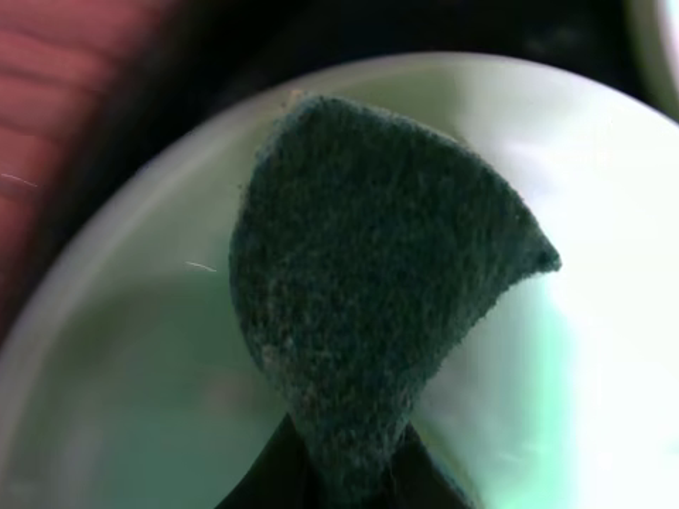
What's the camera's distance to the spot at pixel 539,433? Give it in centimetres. 11.4 cm
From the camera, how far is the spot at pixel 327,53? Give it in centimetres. 10.7 cm
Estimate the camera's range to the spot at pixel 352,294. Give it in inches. 2.9 in
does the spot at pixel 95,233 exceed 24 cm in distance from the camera no
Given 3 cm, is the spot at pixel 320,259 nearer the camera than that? no
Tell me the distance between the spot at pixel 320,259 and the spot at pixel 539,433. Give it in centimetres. 8.0 cm
